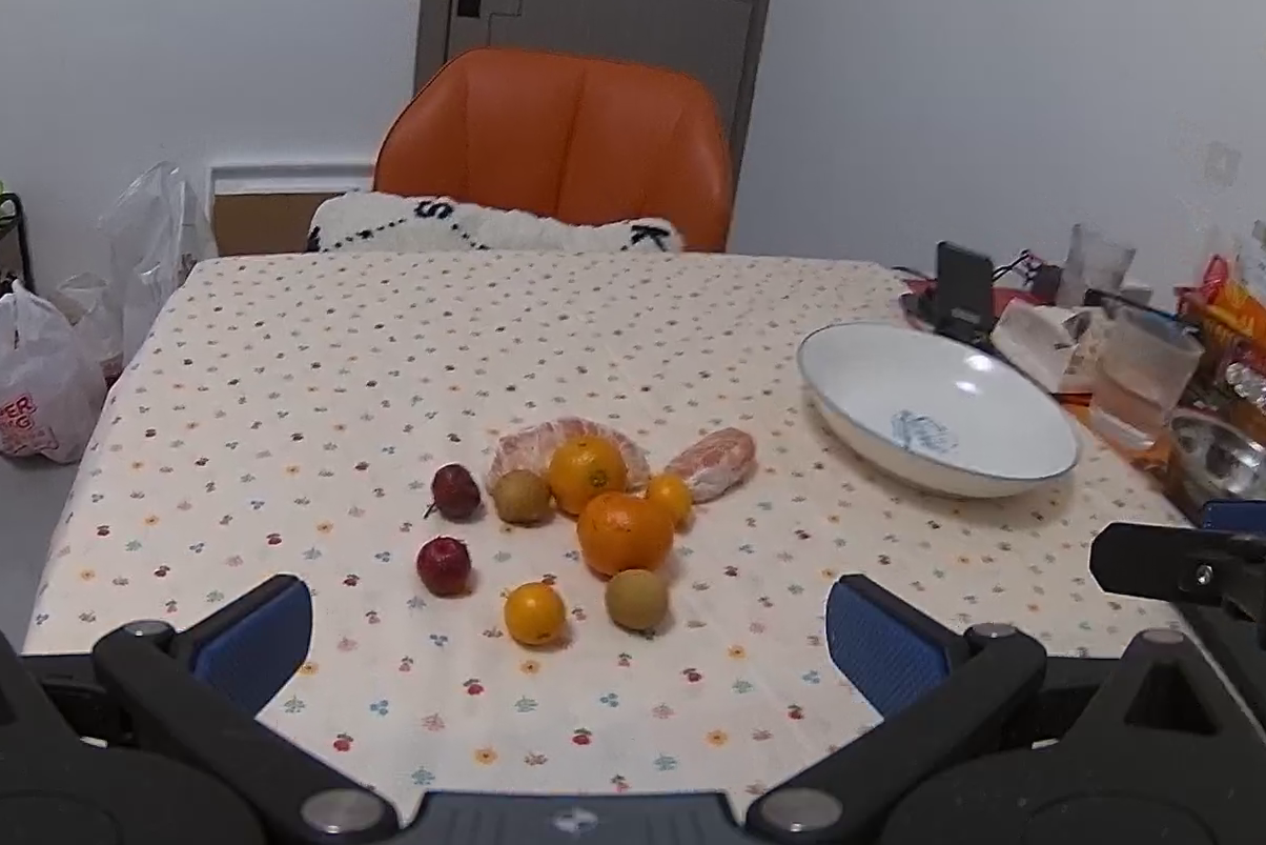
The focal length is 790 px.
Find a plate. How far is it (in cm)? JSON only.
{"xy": [927, 407], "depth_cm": 53.2}
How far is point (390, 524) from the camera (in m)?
0.369
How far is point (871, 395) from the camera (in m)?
0.535
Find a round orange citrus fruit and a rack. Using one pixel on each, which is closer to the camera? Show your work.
Round orange citrus fruit: pixel (624, 530), depth ≈ 33.9 cm
Rack: pixel (11, 217), depth ≈ 148.1 cm
Comparison: 33.9 < 148.1
Closer to the camera: round orange citrus fruit
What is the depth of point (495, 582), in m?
0.345
